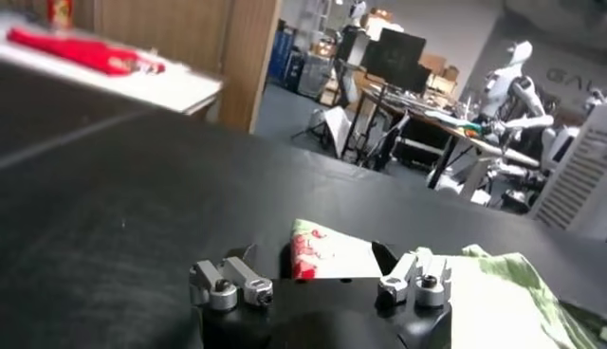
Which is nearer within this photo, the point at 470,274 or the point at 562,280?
the point at 470,274

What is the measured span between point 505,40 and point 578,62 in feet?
4.678

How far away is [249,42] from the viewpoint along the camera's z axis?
3.520 ft

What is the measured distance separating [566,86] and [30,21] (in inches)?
331.64

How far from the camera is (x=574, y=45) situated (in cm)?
617.2

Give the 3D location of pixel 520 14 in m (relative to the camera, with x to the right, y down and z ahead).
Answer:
(4.419, -3.284, 6.308)

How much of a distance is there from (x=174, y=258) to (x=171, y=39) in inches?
49.94

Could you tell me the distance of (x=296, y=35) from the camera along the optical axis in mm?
7099

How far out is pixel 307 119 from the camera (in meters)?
4.495

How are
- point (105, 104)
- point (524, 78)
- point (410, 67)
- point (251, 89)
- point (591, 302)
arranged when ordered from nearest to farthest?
point (591, 302) → point (105, 104) → point (251, 89) → point (410, 67) → point (524, 78)

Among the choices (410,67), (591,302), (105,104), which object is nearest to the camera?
(591,302)

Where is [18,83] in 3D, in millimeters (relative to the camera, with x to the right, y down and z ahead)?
(-450, -144, 487)

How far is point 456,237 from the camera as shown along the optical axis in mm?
470

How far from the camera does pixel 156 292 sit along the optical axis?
0.726 ft

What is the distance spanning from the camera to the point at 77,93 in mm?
525

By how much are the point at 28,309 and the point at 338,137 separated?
3185mm

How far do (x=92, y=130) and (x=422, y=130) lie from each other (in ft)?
13.172

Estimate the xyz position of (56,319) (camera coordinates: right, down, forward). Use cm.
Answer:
(-14.8, 8.5, 18.4)

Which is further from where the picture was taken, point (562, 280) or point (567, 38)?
point (567, 38)

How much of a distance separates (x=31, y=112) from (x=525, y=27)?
27.105 feet

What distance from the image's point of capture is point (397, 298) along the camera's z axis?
0.158 m

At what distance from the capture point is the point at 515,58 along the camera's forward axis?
248.3 cm

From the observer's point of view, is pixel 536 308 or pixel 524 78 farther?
pixel 524 78
